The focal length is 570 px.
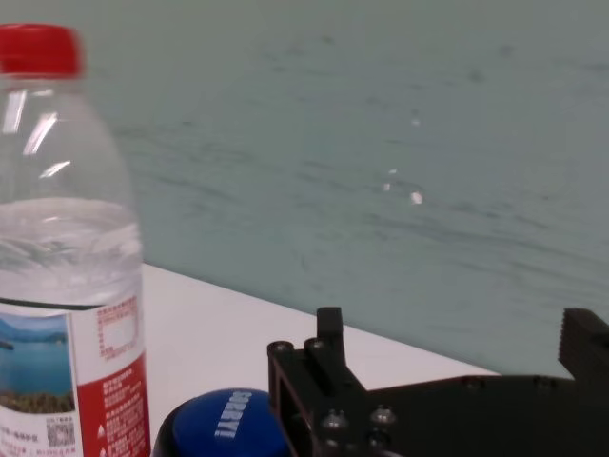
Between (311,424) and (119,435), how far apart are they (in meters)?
0.17

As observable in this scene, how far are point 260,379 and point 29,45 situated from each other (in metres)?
0.28

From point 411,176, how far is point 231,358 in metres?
0.20

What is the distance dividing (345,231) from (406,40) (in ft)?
0.53

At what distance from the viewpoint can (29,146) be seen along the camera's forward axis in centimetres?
21.7

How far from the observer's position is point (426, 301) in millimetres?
465

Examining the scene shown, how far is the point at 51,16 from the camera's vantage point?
661 mm

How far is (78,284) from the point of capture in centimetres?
22.0

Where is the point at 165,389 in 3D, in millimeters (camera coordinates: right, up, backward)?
(-102, -106, -399)

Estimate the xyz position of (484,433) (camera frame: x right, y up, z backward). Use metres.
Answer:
(0.031, -0.036, -0.105)

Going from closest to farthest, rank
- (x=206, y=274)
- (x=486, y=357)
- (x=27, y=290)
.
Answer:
1. (x=27, y=290)
2. (x=486, y=357)
3. (x=206, y=274)

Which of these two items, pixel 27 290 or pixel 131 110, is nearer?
pixel 27 290

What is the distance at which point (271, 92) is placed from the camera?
0.51 metres

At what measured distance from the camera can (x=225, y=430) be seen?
0.947 feet

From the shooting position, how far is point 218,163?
0.56m

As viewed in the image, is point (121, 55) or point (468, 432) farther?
point (121, 55)

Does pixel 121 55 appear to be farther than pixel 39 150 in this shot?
Yes

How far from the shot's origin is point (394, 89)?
1.457 ft

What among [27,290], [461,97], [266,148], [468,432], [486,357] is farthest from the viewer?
[266,148]

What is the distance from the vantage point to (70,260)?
218mm

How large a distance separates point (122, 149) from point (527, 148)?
1.421ft

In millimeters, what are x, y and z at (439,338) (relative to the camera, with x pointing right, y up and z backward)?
(102, -82, -466)

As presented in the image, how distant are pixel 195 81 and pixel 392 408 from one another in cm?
49.9
